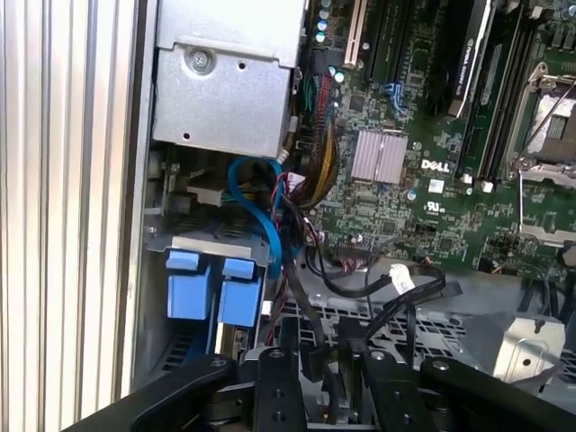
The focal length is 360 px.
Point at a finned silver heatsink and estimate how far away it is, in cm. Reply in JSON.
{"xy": [381, 150], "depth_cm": 30.9}
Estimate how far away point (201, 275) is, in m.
0.201
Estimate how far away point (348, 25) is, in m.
0.291
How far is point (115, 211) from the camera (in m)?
0.173
